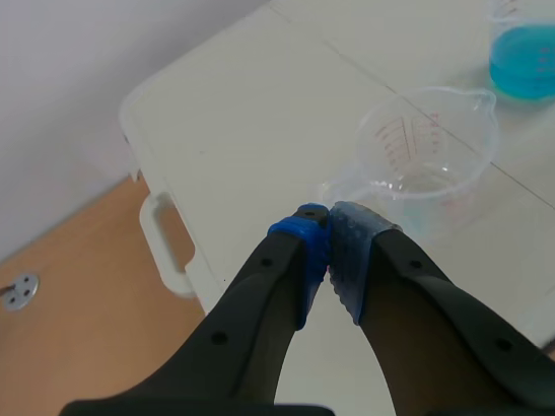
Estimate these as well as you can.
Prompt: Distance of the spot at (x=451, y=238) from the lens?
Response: 30.5 cm

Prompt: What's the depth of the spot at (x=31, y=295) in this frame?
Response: 73.4 cm

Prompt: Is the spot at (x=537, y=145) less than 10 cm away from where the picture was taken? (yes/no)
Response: no

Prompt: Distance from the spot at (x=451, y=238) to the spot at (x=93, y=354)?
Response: 56.7 cm

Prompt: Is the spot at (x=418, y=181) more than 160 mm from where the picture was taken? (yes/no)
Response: yes

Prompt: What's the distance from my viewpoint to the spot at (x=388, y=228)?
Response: 9.0 cm

